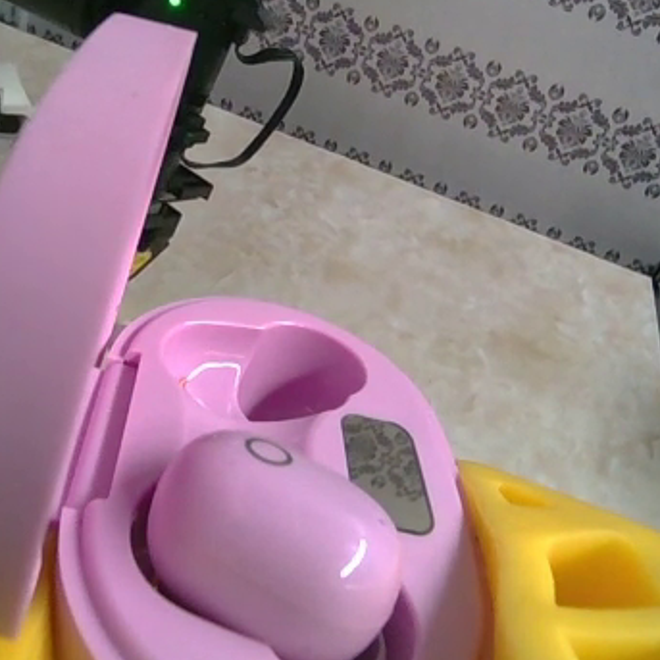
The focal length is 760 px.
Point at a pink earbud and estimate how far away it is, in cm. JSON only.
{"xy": [268, 543], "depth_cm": 5.9}
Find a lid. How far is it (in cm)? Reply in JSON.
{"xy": [24, 326], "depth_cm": 5.4}
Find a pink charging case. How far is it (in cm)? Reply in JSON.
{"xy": [54, 412], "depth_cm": 5.4}
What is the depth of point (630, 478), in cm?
46.4
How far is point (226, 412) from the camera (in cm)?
9.3
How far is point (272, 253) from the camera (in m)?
0.56
